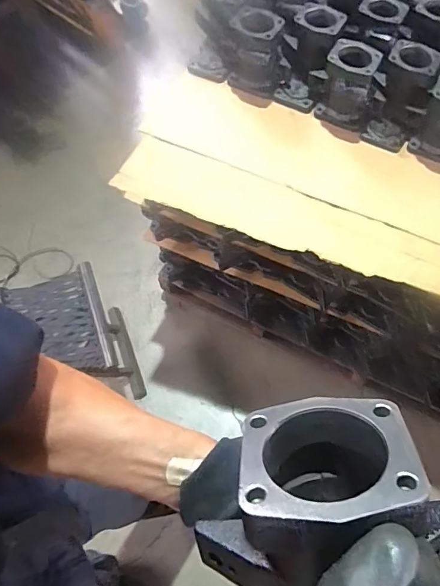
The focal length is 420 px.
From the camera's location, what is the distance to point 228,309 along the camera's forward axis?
4.552 feet

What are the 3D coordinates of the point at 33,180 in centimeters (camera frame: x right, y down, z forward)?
(-68.4, -41.7, 172.6)

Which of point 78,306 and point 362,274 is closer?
point 362,274

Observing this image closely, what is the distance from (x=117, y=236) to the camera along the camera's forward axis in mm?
1585

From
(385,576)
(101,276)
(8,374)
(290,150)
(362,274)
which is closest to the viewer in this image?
(385,576)

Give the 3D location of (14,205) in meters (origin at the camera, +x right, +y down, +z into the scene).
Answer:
(-0.725, -0.311, 1.667)

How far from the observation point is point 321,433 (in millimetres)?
283

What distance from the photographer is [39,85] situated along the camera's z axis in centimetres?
181.6

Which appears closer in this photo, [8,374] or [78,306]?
[8,374]

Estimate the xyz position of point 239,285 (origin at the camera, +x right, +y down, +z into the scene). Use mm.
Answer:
(62, -19, 1206)

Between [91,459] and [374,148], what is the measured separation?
2.826ft

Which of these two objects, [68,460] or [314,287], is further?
[314,287]

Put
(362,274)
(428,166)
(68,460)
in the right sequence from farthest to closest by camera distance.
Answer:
(428,166) > (362,274) > (68,460)

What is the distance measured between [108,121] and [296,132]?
1157mm

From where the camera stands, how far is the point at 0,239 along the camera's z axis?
161.7cm

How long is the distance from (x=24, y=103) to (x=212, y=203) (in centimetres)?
129.8

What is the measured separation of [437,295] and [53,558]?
0.719m

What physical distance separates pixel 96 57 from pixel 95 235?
1345 mm

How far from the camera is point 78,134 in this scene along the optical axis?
1866 millimetres

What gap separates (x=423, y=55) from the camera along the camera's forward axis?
880mm

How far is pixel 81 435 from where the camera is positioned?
1.107 feet

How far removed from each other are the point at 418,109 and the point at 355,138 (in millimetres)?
144

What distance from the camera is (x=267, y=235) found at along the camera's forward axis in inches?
33.57
